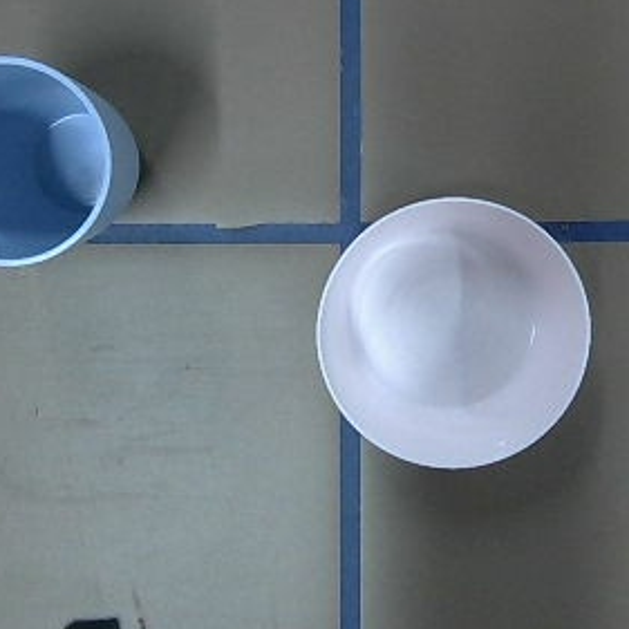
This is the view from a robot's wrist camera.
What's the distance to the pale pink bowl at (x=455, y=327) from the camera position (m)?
0.491 metres
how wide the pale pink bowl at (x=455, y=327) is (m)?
0.120 metres
